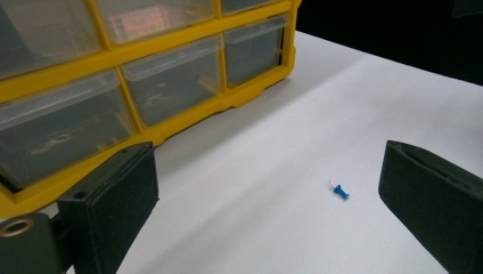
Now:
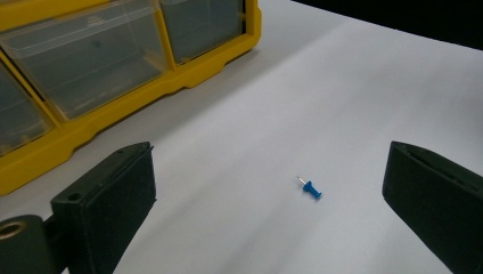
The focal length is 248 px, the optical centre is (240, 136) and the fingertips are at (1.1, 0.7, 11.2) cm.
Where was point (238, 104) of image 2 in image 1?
[276, 122]
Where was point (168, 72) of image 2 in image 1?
[220, 94]
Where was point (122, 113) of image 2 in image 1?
[184, 125]
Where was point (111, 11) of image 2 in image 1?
[192, 49]
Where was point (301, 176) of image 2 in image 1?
[331, 180]
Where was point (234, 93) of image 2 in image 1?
[272, 113]
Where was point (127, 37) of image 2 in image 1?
[188, 65]
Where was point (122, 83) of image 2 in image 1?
[186, 101]
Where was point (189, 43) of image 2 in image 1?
[236, 72]
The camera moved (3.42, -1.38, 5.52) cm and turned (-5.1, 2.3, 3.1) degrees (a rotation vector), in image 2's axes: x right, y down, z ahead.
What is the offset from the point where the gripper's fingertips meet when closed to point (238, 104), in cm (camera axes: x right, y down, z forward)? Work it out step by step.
In image 1: (276, 122)
Lens distortion: small
Without the rotation = (276, 122) rotated by (5.1, -2.3, -3.1) degrees = (265, 98)
Disparity in x = 265 - 238 = 27 px
Pixels from centre = 265 - 240 = 25 px
Depth = (focal length · move right - pixels from centre · move ahead) / disparity = (248 · 3.42 - 25 · 5.52) / 27 = (848.16 - 138) / 27 = 710.16 / 27 = 26.3 cm
Right of the camera = (x - centre x) · depth / focal length = (238 - 240) · 26.3 / 248 = -0.2 cm
Down from the camera = (y - centre y) · depth / focal length = (104 - 136) · 26.3 / 248 = -3.4 cm
Offset = (right, down, depth) - fingertips = (-0.2, -3.4, 26.3) - (1.1, 0.7, 11.2) = (-1.3, -4.1, 15.1) cm
Between the fingers? no
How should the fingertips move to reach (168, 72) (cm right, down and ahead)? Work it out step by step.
In image 1: (220, 94)
Lens distortion: small
Without the rotation = (220, 94) rotated by (5.1, -2.3, -3.1) degrees = (207, 72)
Disparity in x = 207 - 168 = 39 px
Pixels from centre = 207 - 240 = -33 px
Depth = (focal length · move right - pixels from centre · move ahead) / disparity = (248 · 3.42 - (-33) · 5.52) / 39 = (848.16 - (-182.16)) / 39 = 1030.32 / 39 = 26.4 cm
Right of the camera = (x - centre x) · depth / focal length = (168 - 240) · 26.4 / 248 = -7.7 cm
Down from the camera = (y - centre y) · depth / focal length = (72 - 136) · 26.4 / 248 = -6.8 cm
Offset = (right, down, depth) - fingertips = (-7.7, -6.8, 26.4) - (1.1, 0.7, 11.2) = (-8.8, -7.5, 15.2) cm
Between the fingers? no
